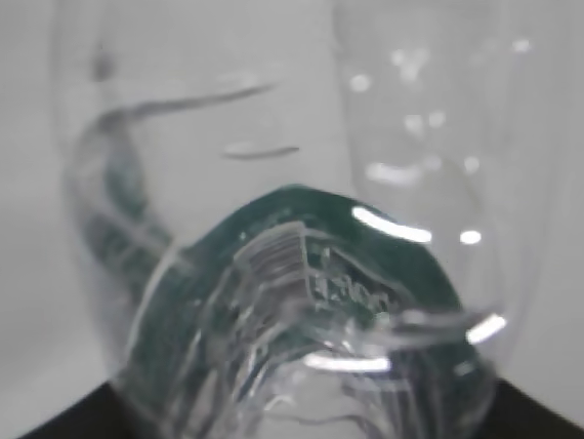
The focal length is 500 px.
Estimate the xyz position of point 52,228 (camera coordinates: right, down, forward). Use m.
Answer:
(-0.131, 0.005, 0.280)

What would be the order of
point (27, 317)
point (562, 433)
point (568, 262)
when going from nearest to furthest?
1. point (562, 433)
2. point (27, 317)
3. point (568, 262)

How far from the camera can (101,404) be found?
77mm

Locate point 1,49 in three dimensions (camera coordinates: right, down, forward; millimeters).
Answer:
(-147, -86, 258)

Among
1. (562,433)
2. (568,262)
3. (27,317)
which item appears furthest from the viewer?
(568,262)

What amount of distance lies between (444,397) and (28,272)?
24.9 centimetres

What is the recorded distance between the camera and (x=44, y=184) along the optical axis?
276 mm

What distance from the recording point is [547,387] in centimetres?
42.7

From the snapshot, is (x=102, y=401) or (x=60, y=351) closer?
(x=102, y=401)

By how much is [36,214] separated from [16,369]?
80 millimetres

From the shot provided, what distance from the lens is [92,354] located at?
0.975ft

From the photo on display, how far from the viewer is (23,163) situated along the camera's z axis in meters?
0.267

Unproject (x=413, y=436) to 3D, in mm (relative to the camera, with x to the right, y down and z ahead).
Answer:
(23, 42, 98)

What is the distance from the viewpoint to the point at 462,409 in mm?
77

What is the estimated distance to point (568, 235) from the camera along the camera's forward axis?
0.405 m

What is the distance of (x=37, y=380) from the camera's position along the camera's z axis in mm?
271

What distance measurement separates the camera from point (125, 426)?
0.071 metres

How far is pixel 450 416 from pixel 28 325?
0.820 feet

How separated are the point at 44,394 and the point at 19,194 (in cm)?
10.6

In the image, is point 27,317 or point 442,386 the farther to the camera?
point 27,317

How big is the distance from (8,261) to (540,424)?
0.261 metres

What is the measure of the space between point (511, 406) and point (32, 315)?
0.259 metres

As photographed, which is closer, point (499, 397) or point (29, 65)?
point (499, 397)
